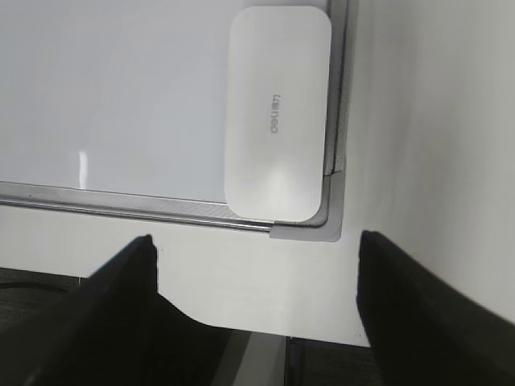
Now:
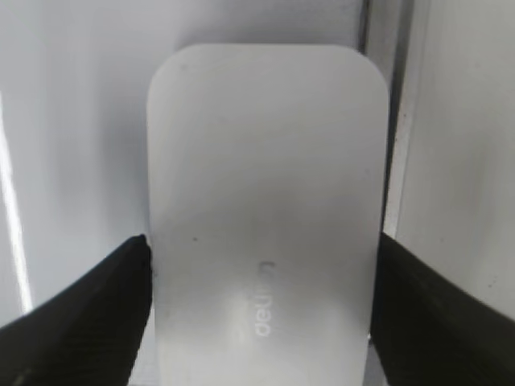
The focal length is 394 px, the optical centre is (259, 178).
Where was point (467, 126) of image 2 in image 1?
[388, 59]
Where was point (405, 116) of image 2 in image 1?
[354, 52]
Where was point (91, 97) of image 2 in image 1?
[201, 42]
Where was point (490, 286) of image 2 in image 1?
[409, 153]
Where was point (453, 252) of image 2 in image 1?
[385, 130]
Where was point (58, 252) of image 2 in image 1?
[174, 122]
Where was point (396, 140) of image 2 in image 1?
[349, 63]
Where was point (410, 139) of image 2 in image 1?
[358, 65]
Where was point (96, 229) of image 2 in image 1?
[195, 110]
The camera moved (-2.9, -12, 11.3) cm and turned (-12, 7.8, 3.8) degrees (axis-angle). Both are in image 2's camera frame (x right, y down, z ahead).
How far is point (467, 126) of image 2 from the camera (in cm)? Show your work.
In image 1: (388, 59)
Lens distortion: small
Without the rotation = (388, 59) rotated by (12, -7.8, -3.8) degrees = (328, -40)
Shift in y = -40 - 126 = -166 px
Pixels from centre = -40 - 178 = -218 px
Depth = (focal length * move down - pixels from centre * move ahead) / shift = (394 * (-12) - (-218) * 11.3) / (-166) = (-4728 - (-2463.4)) / (-166) = -2264.6 / (-166) = 13.6 cm
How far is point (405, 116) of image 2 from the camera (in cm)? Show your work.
In image 1: (354, 52)
Lens distortion: small
Without the rotation = (354, 52) rotated by (12, -7.8, -3.8) degrees = (293, -48)
Shift in y = -48 - 116 = -164 px
Pixels from centre = -48 - 178 = -226 px
Depth = (focal length * move down - pixels from centre * move ahead) / shift = (394 * (-12) - (-226) * 11.3) / (-164) = (-4728 - (-2553.8)) / (-164) = -2174.2 / (-164) = 13.3 cm
